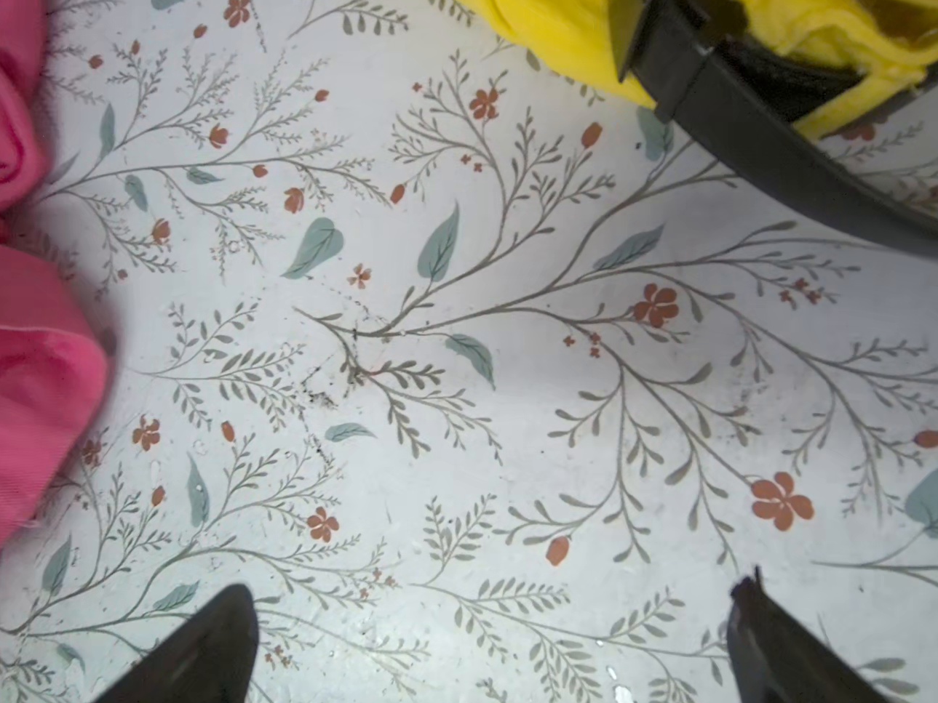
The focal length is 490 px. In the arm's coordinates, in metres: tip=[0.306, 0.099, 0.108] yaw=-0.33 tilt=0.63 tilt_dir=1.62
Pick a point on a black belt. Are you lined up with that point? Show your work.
Black belt: pixel (730, 89)
Where the gripper would land if lowered straight down: (563, 511)
Error right in the image ≈ 0.055 m
Error up in the image ≈ 0.123 m
Image right, in the arm's axes = (cos(yaw), sin(yaw)) = (cos(-0.33), sin(-0.33)) = (0.946, -0.324)
Image up, in the arm's axes = (-sin(yaw), cos(yaw)) = (0.324, 0.946)
Move = error right × image right + error up × image up = 0.055 × (0.946, -0.324) + 0.123 × (0.324, 0.946) = (0.092, 0.099) m
New position = tip + move = (0.306, 0.099) + (0.092, 0.099) = (0.398, 0.198) m
Distance to move = √(0.092² + 0.099²) = 0.135 m
Lined up (within 0.02 m)? 0.135 ≥ 0.02, so no
